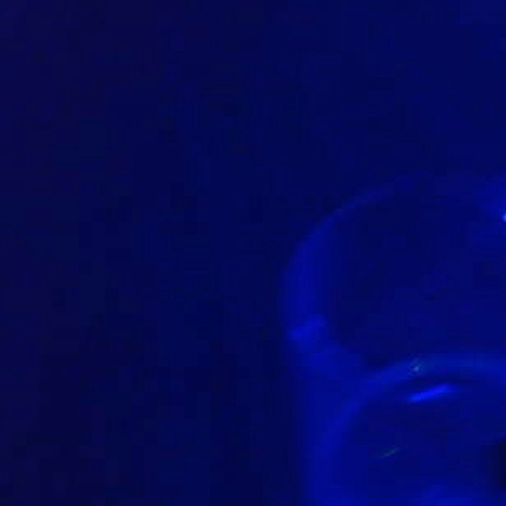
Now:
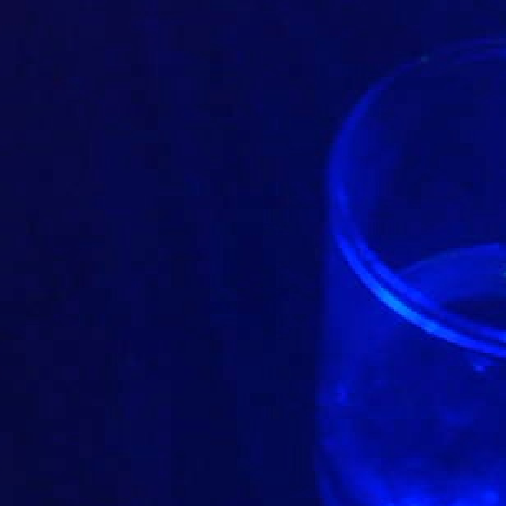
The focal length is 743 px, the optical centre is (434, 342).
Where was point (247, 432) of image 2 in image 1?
[271, 486]
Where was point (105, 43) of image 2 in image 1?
[157, 147]
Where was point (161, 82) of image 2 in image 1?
[205, 180]
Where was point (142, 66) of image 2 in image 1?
[188, 166]
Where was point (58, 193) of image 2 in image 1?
[114, 278]
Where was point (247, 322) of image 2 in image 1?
[273, 388]
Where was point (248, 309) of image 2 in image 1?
[275, 377]
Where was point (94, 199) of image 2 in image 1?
[144, 283]
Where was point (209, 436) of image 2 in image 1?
[238, 489]
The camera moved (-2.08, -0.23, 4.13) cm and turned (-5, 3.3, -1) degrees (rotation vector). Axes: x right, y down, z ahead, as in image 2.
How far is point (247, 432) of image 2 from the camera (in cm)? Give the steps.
In image 1: (271, 486)
Lens distortion: small
Corrected for the turn = (271, 486) rotated by (5, -3.3, 1) degrees = (226, 418)
Shift in x = 226 - 247 = -21 px
Pixels from centre = 226 - 434 = -208 px
Depth = (focal length * move right - pixels from centre * move ahead) / shift = (743 * (-2.08) - (-208) * 4.13) / (-21) = (-1545.44 - (-859.04)) / (-21) = -686.4 / (-21) = 32.7 cm
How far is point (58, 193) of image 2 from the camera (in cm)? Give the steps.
In image 1: (114, 278)
Lens distortion: small
Corrected for the turn = (114, 278) rotated by (5, -3.3, 1) degrees = (59, 203)
Shift in y = 203 - 193 = 10 px
Pixels from centre = 203 - 342 = -139 px
Depth = (focal length * move down - pixels from centre * move ahead) / shift = (743 * (-0.23) - (-139) * 4.13) / 10 = (-170.89 - (-574.07)) / 10 = 403.18 / 10 = 40.3 cm
